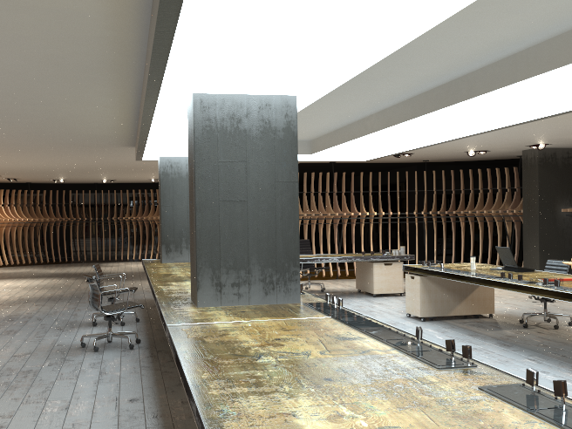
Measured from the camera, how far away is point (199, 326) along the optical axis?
5356 millimetres

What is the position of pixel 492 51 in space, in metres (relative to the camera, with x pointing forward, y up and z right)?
(6.05, 1.28, 1.62)

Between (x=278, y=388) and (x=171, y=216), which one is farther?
(x=171, y=216)

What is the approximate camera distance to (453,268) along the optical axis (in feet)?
33.8

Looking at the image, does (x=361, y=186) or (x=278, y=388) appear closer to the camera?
(x=278, y=388)

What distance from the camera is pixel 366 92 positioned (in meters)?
8.06

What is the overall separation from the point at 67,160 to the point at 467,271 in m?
10.0

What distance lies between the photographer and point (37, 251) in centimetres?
2893

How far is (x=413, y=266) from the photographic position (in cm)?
1099

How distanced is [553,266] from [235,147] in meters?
5.50

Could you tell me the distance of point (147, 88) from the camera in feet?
20.5

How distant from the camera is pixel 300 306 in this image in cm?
642

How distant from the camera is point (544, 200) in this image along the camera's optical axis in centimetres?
1521

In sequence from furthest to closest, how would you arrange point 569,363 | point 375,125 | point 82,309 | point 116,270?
point 116,270, point 82,309, point 375,125, point 569,363

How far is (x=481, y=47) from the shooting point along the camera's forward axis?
19.4 ft

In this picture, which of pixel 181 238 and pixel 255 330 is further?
pixel 181 238

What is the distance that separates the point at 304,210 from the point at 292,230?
11.4 m

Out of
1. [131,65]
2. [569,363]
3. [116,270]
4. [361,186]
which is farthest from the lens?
[116,270]

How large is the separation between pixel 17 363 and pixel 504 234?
1758 cm

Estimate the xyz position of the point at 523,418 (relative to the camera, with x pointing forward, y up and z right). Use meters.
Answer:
(2.77, -0.74, 0.86)

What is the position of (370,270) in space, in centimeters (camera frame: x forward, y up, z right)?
(1413, -103, 155)

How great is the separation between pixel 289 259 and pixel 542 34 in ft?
8.94

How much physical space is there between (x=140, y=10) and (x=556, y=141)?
35.5ft
